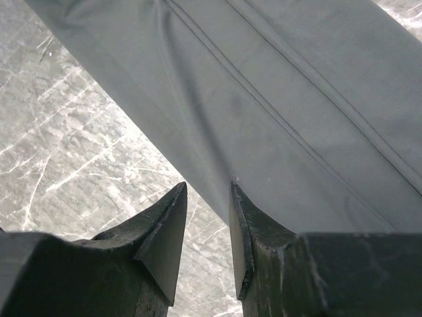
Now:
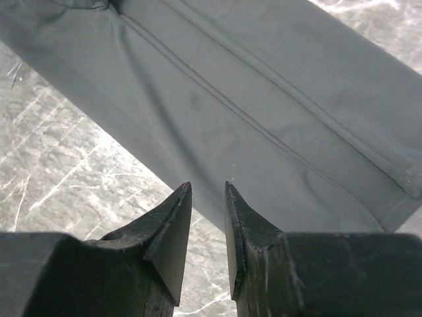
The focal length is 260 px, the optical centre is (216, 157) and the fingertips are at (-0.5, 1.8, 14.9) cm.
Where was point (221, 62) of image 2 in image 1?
[271, 66]
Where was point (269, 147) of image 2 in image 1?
[311, 165]
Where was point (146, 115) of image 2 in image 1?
[181, 113]
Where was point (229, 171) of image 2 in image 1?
[263, 184]
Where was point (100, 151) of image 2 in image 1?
[126, 142]
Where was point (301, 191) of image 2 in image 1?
[340, 217]
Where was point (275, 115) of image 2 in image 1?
[322, 132]
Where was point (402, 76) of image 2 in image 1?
out of view
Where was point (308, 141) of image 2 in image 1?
[356, 166]
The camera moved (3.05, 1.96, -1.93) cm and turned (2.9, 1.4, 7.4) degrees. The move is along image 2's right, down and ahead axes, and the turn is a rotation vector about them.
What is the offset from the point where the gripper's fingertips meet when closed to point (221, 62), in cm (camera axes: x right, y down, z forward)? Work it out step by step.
Match in image 1: (271, 66)
Lens distortion: small
Without the rotation = (271, 66) rotated by (-2.9, -1.4, -7.4) degrees = (252, 75)
Parallax in x = 252 - 221 = 31 px
Pixels from centre = 252 - 216 = 36 px
Depth = (focal length * move right - pixels from centre * move ahead) / parallax = (260 * 3.05 - 36 * (-1.93)) / 31 = (793 - (-69.48)) / 31 = 862.48 / 31 = 27.8 cm
Right of the camera = (x - centre x) * depth / focal length = (221 - 216) * 27.8 / 260 = 0.5 cm
Down from the camera = (y - centre y) * depth / focal length = (62 - 157) * 27.8 / 260 = -10.2 cm
From the fingertips = (right, down, depth) - fingertips = (0.5, -10.2, 27.8) - (-0.5, 1.8, 14.9) = (1.0, -12.0, 12.9) cm
Between the fingers? no
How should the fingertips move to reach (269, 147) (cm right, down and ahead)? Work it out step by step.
Match in image 1: (311, 165)
Lens distortion: small
Without the rotation = (311, 165) rotated by (-2.9, -1.4, -7.4) degrees = (305, 166)
Parallax in x = 305 - 269 = 36 px
Pixels from centre = 305 - 216 = 89 px
Depth = (focal length * move right - pixels from centre * move ahead) / parallax = (260 * 3.05 - 89 * (-1.93)) / 36 = (793 - (-171.77)) / 36 = 964.77 / 36 = 26.8 cm
Right of the camera = (x - centre x) * depth / focal length = (269 - 216) * 26.8 / 260 = 5.5 cm
Down from the camera = (y - centre y) * depth / focal length = (147 - 157) * 26.8 / 260 = -1.0 cm
From the fingertips = (right, down, depth) - fingertips = (5.5, -1.0, 26.8) - (-0.5, 1.8, 14.9) = (6.0, -2.8, 11.9) cm
Between the fingers? no
